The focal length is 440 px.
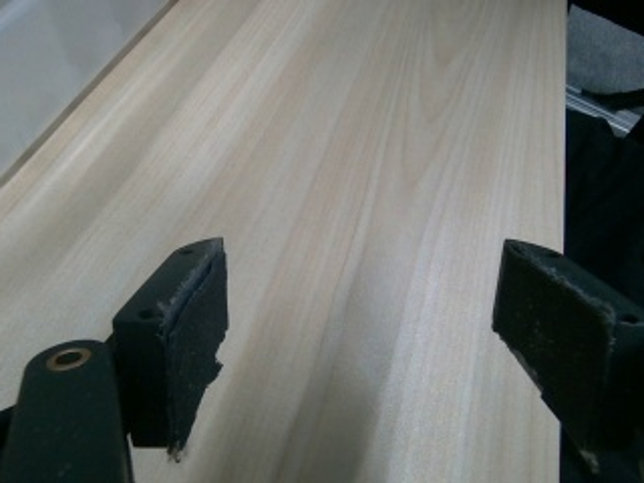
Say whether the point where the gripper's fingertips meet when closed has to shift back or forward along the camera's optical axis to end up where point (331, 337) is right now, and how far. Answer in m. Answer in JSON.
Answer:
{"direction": "forward", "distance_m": 0.027}

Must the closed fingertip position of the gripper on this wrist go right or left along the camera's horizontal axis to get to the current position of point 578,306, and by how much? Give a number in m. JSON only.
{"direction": "right", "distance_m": 0.030}

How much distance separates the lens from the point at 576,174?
0.305 metres

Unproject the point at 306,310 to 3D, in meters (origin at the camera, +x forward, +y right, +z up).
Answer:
(0.143, -0.005, -0.023)

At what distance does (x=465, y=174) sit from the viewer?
186 millimetres

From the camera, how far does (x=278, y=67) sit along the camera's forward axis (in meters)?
0.191

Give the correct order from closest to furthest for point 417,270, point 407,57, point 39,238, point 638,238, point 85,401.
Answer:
point 85,401 < point 39,238 < point 417,270 < point 407,57 < point 638,238

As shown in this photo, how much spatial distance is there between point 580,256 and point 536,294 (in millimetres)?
229

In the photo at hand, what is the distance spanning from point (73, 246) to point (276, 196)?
68 mm

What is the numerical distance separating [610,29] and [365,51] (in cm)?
176.2

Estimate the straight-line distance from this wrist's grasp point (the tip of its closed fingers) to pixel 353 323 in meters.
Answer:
0.036

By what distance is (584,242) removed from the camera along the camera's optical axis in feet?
0.905

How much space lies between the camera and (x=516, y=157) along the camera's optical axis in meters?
0.198

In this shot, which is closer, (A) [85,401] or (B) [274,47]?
(A) [85,401]

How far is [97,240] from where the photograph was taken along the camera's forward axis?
138 millimetres

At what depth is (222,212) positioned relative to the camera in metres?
0.152

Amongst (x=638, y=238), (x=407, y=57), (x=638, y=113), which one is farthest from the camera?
(x=638, y=113)

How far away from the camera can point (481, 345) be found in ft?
0.493

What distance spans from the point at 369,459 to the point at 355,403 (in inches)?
0.63

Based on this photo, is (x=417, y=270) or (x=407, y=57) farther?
(x=407, y=57)

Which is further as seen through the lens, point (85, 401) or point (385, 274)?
point (385, 274)

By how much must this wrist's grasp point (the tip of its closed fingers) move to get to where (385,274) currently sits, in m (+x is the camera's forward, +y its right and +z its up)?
(0.041, 0.012, -0.004)

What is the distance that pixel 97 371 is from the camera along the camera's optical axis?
6.2cm

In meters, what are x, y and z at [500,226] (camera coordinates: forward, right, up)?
(0.177, 0.072, 0.006)

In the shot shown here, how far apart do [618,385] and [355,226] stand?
0.349 feet

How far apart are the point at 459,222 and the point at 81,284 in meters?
0.135

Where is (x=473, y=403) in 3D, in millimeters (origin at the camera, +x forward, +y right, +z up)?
(140, 49, -52)
